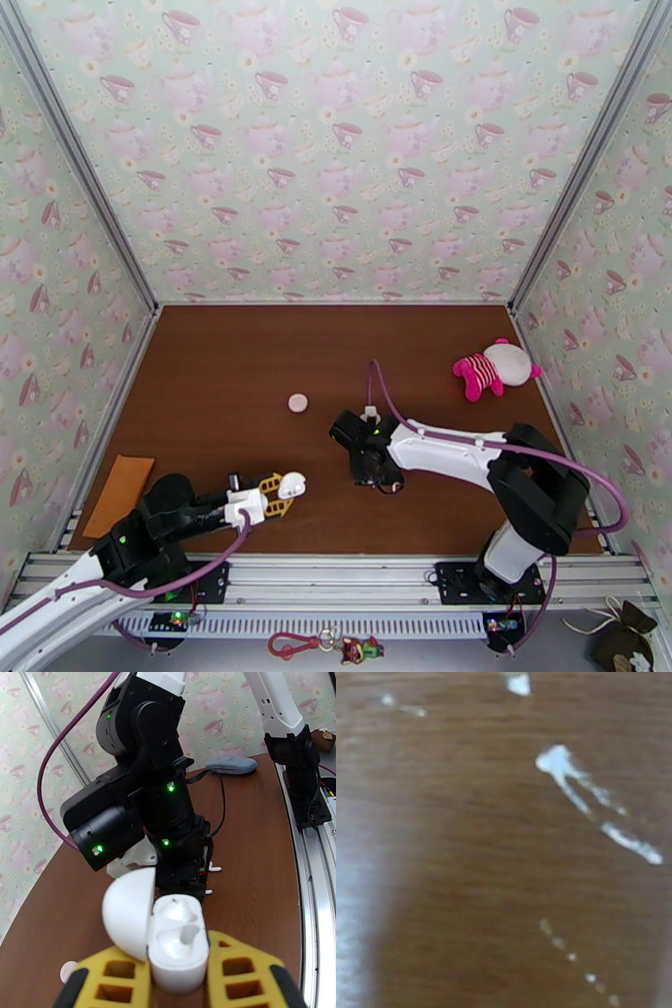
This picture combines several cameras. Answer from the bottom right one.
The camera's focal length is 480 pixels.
For this image, determine the depth of the spot at (x=516, y=956).
=> 0.090 m
Would the spot at (x=473, y=979) be more than 0.05 m from the camera in this shot? (yes/no)
=> Yes
Tell me how far into the scene the spot at (x=516, y=834) sits, measured from the camera.
=> 0.084 m
